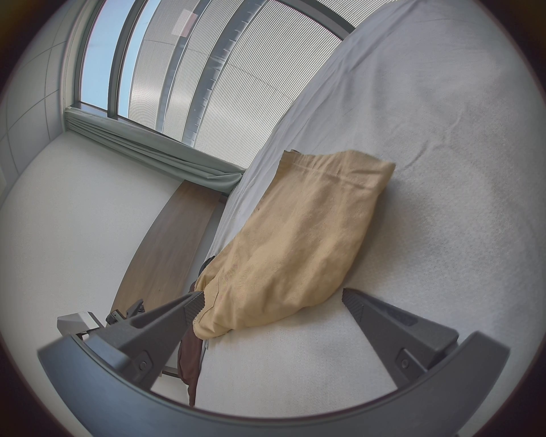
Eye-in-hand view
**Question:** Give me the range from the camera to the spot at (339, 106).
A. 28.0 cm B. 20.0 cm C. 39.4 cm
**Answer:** B. 20.0 cm

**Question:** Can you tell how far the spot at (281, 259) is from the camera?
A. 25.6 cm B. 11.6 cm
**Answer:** B. 11.6 cm

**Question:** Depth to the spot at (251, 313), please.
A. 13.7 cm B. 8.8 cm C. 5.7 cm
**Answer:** A. 13.7 cm

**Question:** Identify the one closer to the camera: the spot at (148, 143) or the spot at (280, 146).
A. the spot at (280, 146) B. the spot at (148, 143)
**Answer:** A. the spot at (280, 146)

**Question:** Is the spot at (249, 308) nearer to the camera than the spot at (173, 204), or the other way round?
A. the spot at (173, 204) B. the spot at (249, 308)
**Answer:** B. the spot at (249, 308)

